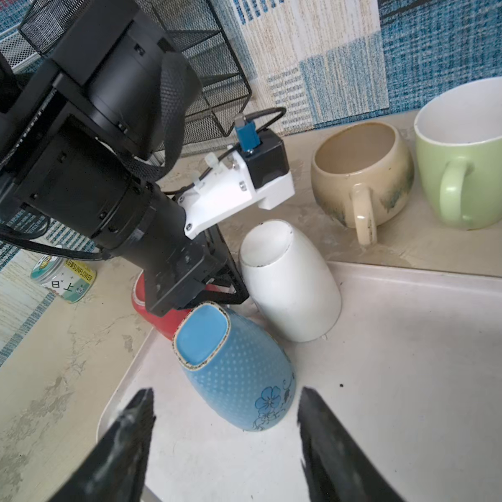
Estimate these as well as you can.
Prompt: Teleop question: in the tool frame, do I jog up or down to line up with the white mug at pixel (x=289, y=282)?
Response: down

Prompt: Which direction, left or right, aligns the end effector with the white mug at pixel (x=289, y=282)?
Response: right

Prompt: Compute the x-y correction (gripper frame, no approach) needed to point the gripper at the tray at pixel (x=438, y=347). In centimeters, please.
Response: right: 17.1 cm, down: 8.2 cm

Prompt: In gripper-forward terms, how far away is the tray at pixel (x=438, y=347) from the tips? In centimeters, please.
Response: ~11.0 cm

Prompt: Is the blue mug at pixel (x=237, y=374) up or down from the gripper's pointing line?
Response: down

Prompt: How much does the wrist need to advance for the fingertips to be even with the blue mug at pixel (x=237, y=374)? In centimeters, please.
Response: ~9.1 cm

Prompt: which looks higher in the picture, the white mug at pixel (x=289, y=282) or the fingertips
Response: the white mug at pixel (x=289, y=282)

